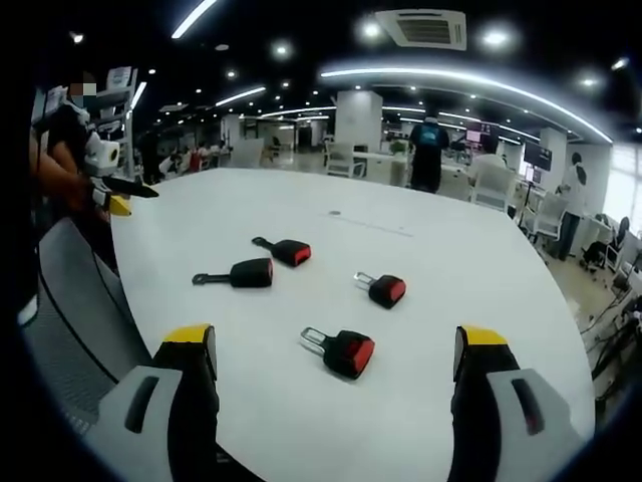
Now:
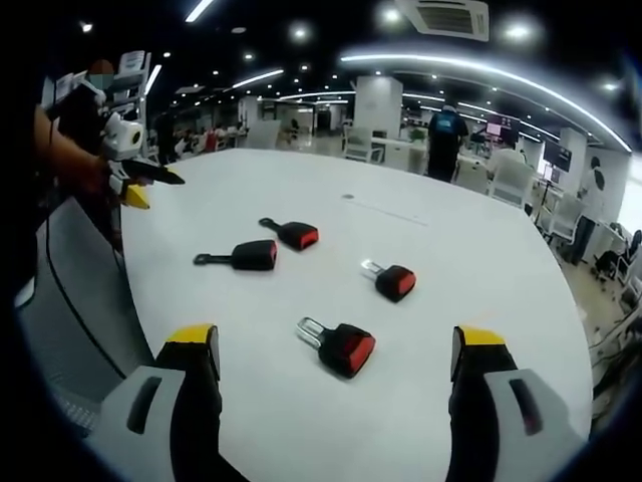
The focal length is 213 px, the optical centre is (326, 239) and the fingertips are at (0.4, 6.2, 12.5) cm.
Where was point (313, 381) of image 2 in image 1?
[317, 384]
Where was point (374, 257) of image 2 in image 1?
[365, 269]
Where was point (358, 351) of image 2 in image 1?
[360, 354]
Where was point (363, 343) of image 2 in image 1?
[364, 347]
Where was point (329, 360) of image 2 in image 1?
[333, 363]
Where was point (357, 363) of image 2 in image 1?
[360, 364]
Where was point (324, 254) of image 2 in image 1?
[317, 269]
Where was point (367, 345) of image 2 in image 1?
[368, 348]
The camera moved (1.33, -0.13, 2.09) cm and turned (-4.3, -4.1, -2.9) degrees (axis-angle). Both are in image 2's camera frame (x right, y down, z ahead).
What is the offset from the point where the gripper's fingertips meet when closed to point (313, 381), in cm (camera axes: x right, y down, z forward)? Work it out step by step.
In image 1: (317, 384)
Lens distortion: too large to triangulate
Depth ≈ 18.0 cm
Right of the camera ≈ -1.4 cm
Down from the camera ≈ 14.4 cm
Offset = (right, down, depth) − fingertips = (-1.4, 14.4, 18.0) − (0.4, 6.2, 12.5) = (-1.8, 8.2, 5.5) cm
Is that point where the fingertips would close? no
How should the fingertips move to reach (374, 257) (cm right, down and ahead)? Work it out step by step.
In image 1: (365, 269)
Lens distortion: small
Corrected for the turn = (365, 269) rotated by (4.3, 4.1, 2.9) degrees = (379, 256)
Shift in x = 379 − 374 = 5 px, too small to triangulate
Depth ≈ 38.1 cm
Right of the camera ≈ 8.7 cm
Down from the camera ≈ 3.4 cm
Offset = (right, down, depth) − fingertips = (8.7, 3.4, 38.1) − (0.4, 6.2, 12.5) = (8.3, -2.8, 25.6) cm
Is that point where the fingertips would close? no
